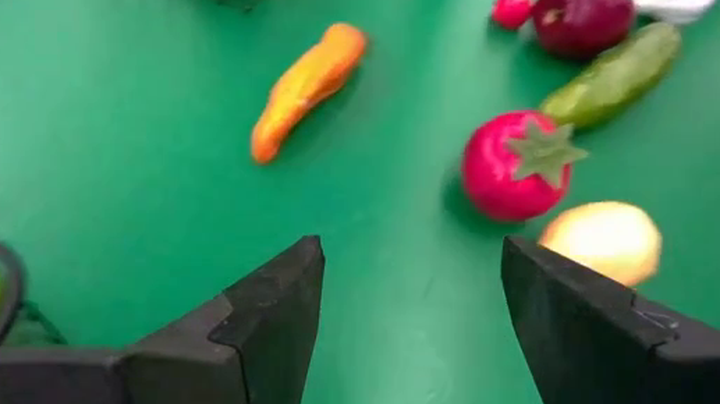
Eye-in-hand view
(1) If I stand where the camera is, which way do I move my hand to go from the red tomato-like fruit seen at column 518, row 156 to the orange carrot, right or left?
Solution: left
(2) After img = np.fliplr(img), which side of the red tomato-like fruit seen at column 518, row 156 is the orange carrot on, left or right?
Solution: right
